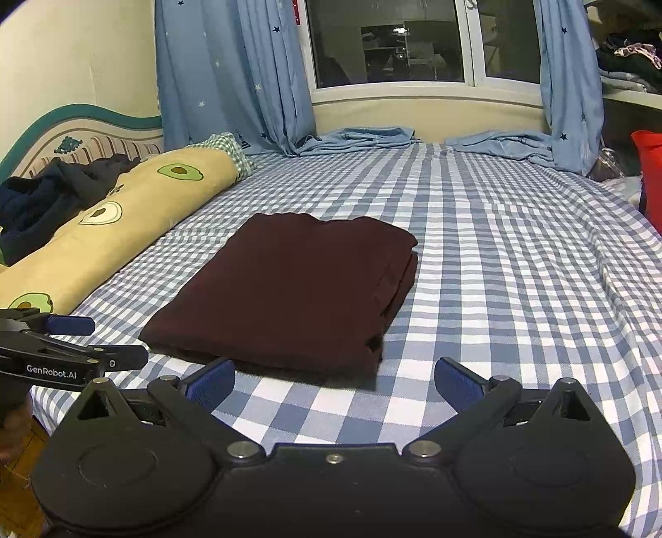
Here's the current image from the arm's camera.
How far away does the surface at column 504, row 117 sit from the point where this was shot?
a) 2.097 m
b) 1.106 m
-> b) 1.106 m
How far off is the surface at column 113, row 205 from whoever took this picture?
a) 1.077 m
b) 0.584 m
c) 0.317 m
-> b) 0.584 m
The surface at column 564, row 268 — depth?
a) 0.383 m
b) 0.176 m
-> a) 0.383 m
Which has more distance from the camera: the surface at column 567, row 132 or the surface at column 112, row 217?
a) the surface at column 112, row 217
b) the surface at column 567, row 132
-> b) the surface at column 567, row 132
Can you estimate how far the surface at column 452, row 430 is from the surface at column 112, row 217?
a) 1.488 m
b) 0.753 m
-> b) 0.753 m
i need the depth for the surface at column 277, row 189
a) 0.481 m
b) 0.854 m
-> b) 0.854 m
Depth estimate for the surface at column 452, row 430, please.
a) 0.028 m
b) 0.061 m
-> b) 0.061 m
